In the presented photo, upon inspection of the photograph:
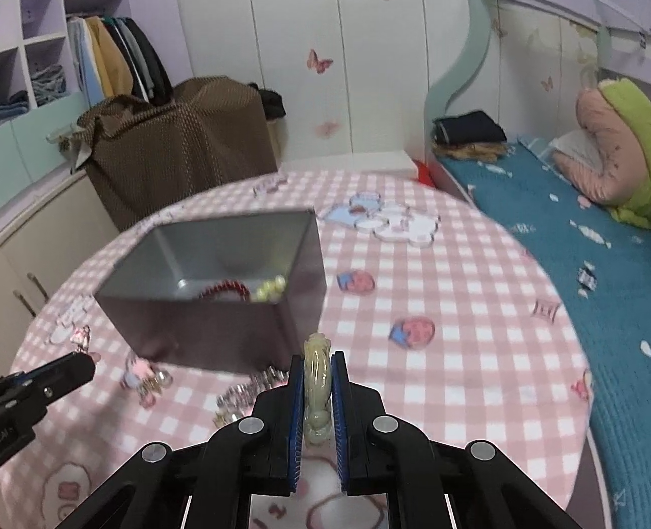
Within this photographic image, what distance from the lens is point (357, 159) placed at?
1476 mm

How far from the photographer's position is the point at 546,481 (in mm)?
103

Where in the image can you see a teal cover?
(599, 269)

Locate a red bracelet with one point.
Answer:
(223, 289)

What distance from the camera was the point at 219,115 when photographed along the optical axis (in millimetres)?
835

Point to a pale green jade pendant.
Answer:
(317, 385)

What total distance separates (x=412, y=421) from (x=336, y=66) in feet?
5.06

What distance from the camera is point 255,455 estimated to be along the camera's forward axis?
63mm

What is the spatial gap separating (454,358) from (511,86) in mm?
1699

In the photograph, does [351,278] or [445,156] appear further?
[445,156]

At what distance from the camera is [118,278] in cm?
19.6

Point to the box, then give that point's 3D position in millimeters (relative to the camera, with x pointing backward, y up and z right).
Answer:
(155, 258), at (-241, 7, -146)

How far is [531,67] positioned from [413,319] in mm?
1763

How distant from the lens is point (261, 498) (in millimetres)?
124

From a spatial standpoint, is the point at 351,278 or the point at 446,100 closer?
the point at 351,278

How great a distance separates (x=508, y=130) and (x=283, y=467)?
1.83 m

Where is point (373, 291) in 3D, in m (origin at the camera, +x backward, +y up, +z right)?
(-0.241, -0.021, 0.038)

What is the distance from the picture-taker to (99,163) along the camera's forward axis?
80.0 centimetres

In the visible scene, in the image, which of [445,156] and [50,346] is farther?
[445,156]

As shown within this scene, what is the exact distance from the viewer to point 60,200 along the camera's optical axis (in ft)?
2.24

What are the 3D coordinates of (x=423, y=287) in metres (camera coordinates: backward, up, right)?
(-0.237, -0.017, 0.077)
